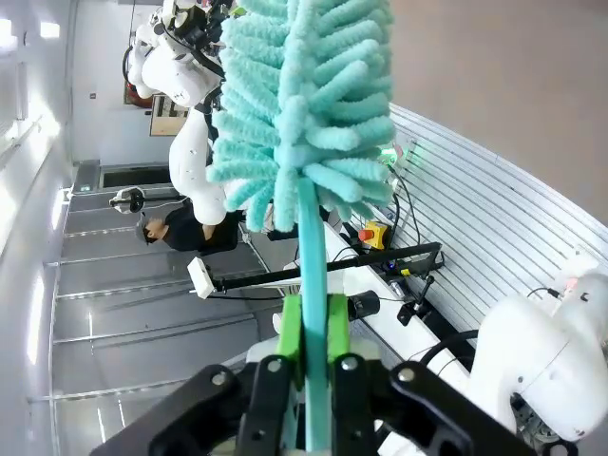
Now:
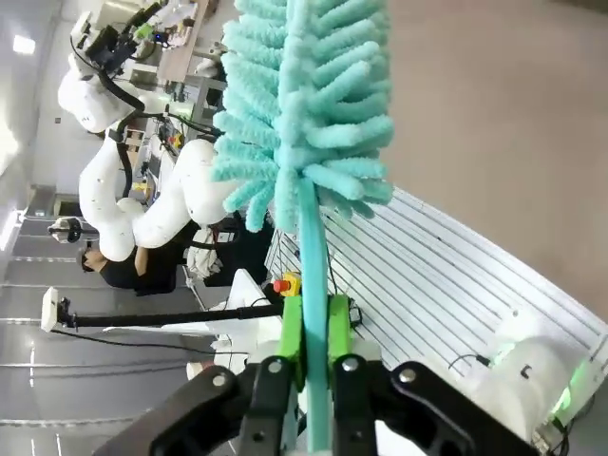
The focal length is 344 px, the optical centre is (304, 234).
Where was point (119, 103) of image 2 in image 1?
[209, 77]
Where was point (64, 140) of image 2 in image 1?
[101, 114]
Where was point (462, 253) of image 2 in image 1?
[532, 201]
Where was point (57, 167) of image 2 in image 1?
[97, 141]
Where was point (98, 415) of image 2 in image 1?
[167, 375]
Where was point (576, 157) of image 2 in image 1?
out of view
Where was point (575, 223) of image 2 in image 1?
out of view
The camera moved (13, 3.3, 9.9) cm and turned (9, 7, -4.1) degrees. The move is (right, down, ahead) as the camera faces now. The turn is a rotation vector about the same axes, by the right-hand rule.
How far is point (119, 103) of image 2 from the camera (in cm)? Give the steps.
In image 1: (209, 77)
Lens distortion: too large to triangulate
Estimated depth ~ 66.8 cm
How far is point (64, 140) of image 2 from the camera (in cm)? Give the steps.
In image 1: (101, 114)
Lens distortion: too large to triangulate
Estimated depth ~ 495.4 cm
